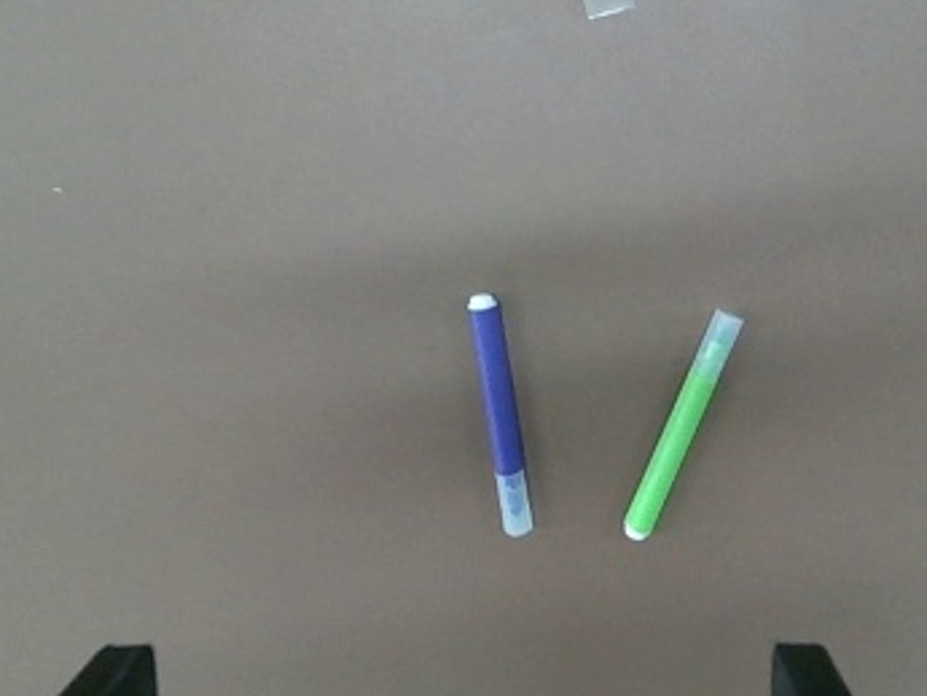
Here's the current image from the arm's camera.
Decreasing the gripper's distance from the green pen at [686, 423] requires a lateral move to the right.
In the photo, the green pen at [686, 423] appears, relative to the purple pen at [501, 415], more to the right.
